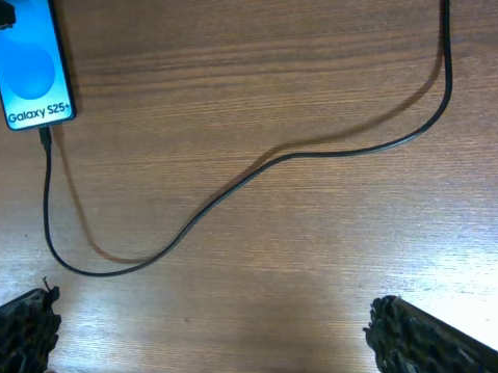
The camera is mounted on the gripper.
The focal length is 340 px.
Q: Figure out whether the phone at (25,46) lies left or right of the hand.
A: Left
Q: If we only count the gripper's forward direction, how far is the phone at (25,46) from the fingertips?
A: ~30.3 centimetres
